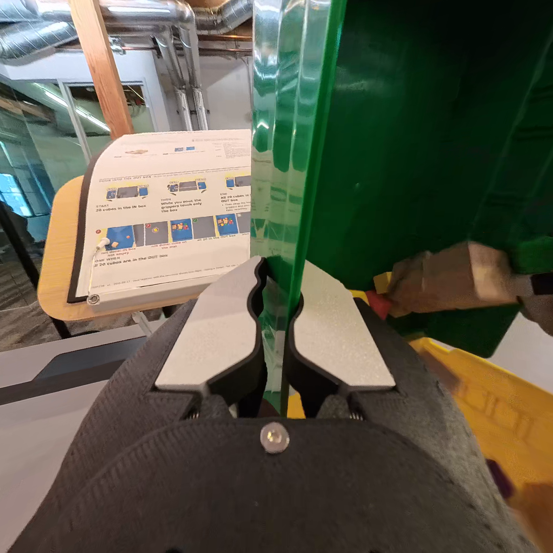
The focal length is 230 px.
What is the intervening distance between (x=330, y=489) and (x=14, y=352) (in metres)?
0.75

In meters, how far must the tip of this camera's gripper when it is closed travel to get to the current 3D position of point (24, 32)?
4.05

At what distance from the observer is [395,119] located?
0.18 metres

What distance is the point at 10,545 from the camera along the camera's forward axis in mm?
211

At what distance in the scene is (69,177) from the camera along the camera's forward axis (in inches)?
136.55

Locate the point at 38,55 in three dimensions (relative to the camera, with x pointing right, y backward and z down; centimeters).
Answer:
(-268.9, -262.4, -250.4)

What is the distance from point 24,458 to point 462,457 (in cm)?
45.8

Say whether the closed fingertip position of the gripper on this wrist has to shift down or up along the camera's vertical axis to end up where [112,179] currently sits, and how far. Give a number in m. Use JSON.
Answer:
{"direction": "up", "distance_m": 0.141}

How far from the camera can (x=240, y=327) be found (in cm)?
8.0

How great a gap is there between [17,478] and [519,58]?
1.996 ft

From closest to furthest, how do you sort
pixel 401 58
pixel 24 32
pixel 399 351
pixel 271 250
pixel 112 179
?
pixel 399 351, pixel 271 250, pixel 401 58, pixel 112 179, pixel 24 32

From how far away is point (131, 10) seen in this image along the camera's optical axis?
6.679 feet

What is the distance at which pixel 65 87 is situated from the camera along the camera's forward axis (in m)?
2.88

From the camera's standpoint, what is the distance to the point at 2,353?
505 mm

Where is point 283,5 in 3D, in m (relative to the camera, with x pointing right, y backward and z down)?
(0.002, -0.080, -0.094)

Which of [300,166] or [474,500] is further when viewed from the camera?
[300,166]

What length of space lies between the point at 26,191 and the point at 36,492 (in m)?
4.59

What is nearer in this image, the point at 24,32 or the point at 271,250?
the point at 271,250

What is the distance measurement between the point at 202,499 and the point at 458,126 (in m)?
0.27

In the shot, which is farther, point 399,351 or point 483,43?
point 483,43

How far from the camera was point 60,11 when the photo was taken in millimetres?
1936

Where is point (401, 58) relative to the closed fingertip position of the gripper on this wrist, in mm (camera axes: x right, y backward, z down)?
(88, -22, -144)

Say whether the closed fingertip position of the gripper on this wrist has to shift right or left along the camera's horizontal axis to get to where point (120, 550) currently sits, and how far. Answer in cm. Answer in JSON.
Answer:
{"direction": "left", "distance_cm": 2.5}

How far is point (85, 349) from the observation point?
1.598 ft

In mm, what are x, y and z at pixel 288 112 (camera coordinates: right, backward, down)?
(4, -85, -60)

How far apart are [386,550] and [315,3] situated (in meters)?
0.12

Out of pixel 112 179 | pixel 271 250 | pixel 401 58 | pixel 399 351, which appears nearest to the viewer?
pixel 399 351
